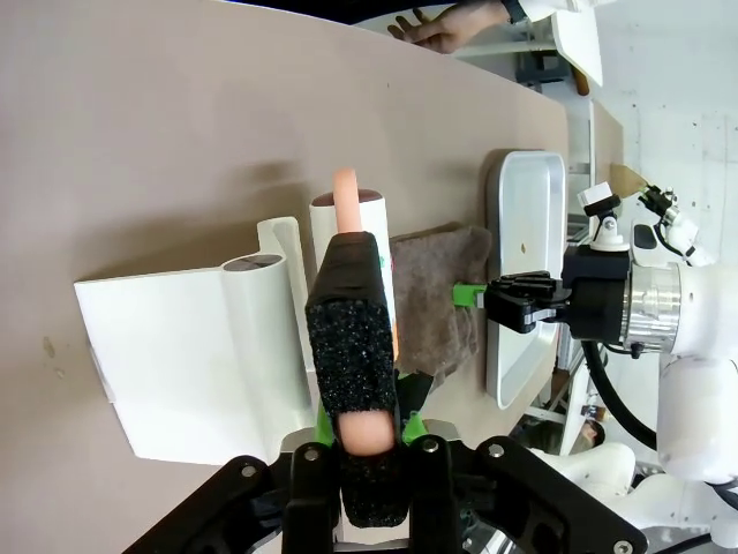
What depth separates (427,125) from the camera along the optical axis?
366 millimetres

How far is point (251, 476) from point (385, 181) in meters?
0.278

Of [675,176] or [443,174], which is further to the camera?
[675,176]

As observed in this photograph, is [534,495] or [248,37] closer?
[534,495]

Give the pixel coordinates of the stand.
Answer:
[185, 358]

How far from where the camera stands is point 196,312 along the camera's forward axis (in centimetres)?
16.2

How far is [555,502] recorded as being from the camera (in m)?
0.081

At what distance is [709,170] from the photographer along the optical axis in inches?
94.00

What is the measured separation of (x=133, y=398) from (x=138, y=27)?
191 mm

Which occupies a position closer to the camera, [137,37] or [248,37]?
[137,37]

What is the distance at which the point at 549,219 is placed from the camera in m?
0.694

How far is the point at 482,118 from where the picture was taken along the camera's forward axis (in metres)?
0.449

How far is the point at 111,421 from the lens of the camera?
0.604 feet

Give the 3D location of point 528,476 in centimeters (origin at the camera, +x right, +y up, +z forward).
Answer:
(3.7, -4.4, 9.2)

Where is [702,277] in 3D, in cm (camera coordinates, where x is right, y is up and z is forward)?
(27.4, 1.7, 27.5)

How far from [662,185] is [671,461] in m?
3.304

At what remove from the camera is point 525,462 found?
9.8cm

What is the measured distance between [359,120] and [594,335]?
10.33 inches
